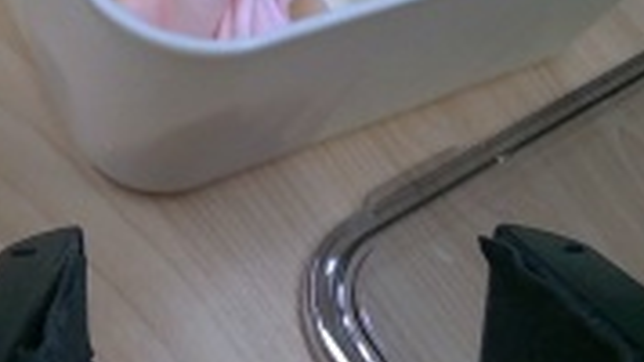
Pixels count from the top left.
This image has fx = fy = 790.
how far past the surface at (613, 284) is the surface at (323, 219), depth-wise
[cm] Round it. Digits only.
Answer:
14
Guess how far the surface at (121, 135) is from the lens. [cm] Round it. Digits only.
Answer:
19
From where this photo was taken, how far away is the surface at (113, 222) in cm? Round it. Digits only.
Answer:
21
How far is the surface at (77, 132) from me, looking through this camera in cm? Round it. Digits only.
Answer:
21
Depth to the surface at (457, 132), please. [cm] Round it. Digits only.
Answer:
26
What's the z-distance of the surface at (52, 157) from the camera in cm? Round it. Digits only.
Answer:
21
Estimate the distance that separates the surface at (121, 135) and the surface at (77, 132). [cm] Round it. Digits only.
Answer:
3
